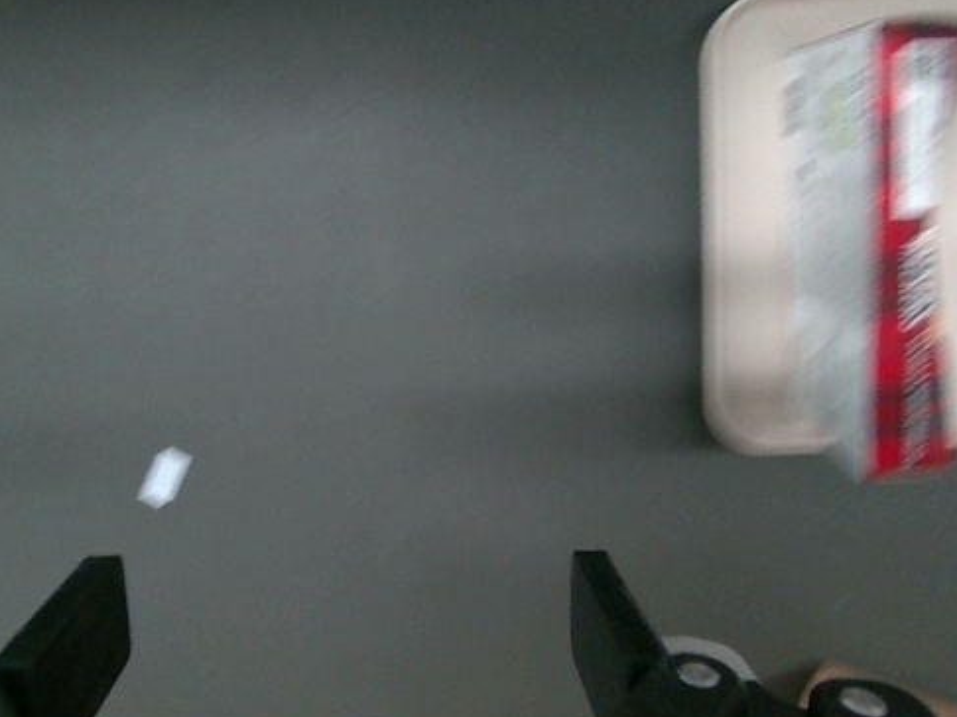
- teleop check: sideways distance from claw to the box seen at (875, 274), in metres? Answer in a sentence.
- The horizontal offset in the image from the tool tip to the box seen at (875, 274) is 0.242 meters to the right.
- what's the forward distance to the box seen at (875, 274) from the fingertips along the tool axis
Give it in metres. Answer in a sentence.
- The gripper's remaining advance to be level with the box seen at (875, 274) is 0.208 meters.
